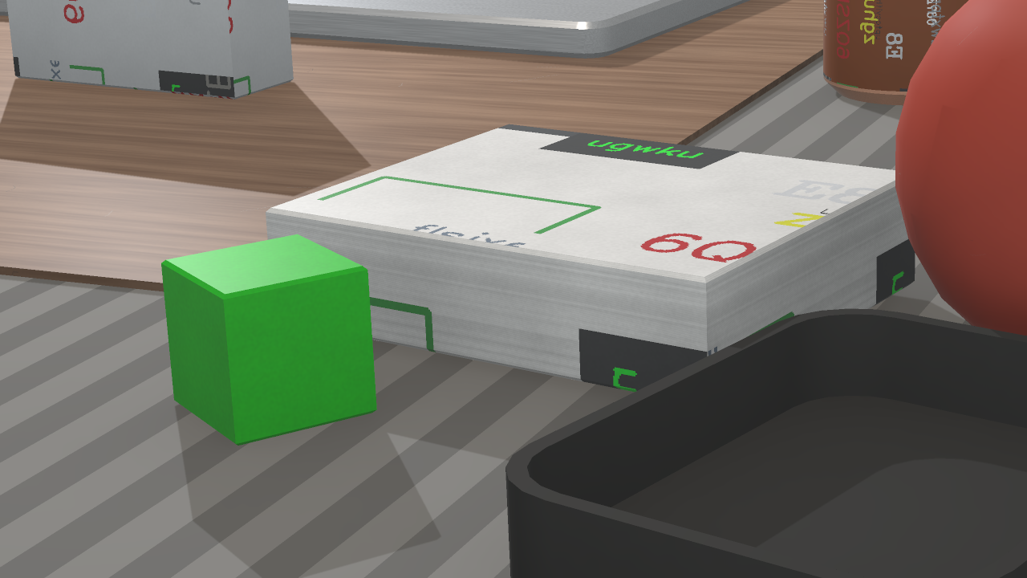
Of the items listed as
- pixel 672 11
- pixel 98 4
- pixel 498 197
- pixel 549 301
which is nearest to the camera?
pixel 549 301

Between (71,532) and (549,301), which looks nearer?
(71,532)

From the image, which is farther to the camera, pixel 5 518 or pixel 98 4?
pixel 98 4

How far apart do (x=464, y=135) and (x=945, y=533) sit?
295 millimetres

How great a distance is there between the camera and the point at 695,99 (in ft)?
2.06

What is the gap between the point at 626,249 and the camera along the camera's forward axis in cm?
39.4

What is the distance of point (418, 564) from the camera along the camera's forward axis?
32.8cm

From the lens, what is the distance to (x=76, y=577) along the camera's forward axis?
329mm

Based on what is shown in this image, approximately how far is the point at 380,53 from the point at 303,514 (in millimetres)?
387

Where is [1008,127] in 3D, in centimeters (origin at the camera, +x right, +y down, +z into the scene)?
(8.4, -2.7, 36.2)

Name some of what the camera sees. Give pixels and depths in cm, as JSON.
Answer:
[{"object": "block", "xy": [269, 337], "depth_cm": 37.7}]

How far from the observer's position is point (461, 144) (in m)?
0.48

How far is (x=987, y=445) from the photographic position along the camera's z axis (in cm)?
35.7

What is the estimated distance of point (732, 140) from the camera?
586 millimetres

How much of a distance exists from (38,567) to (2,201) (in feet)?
0.76

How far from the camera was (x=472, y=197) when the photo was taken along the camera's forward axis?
435 millimetres

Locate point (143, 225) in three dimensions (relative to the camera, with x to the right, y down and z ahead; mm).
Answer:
(-90, -15, 518)

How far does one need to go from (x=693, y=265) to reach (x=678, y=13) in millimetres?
363
